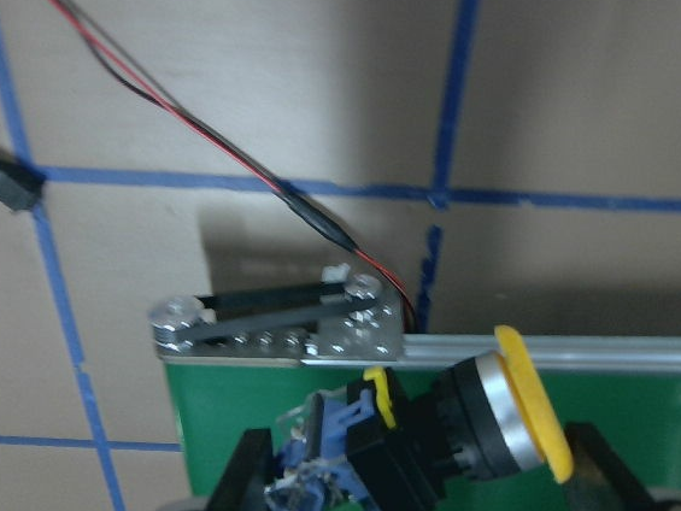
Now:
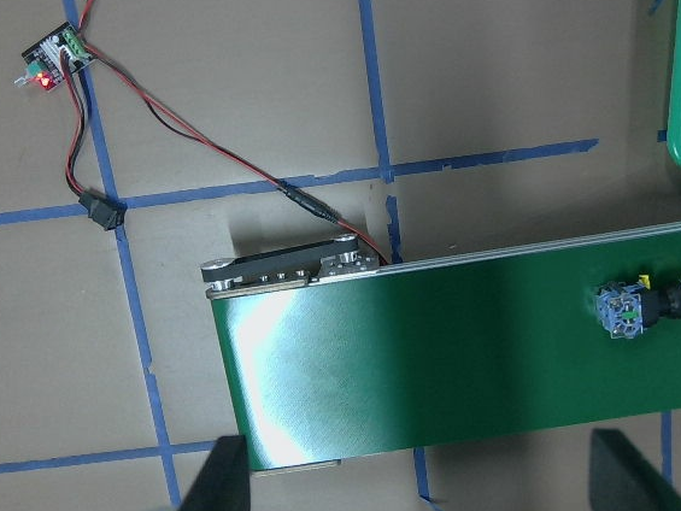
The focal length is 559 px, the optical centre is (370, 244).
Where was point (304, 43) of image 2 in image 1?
out of view
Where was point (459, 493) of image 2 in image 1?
hidden
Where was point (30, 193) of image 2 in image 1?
out of view
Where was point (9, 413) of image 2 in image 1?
out of view
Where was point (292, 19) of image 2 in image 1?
out of view
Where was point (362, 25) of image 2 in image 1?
out of view
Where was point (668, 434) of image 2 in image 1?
out of view
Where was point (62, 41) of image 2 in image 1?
out of view
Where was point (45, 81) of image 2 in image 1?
out of view
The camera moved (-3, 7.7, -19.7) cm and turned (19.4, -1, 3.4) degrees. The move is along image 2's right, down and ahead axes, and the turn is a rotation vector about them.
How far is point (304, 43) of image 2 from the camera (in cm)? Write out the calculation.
Match in image 1: out of view, so can't triangulate
Depth by eye ≈ 46.6 cm
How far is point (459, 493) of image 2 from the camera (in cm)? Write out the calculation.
Match in image 1: hidden, so can't triangulate
Depth by eye ≈ 55.1 cm
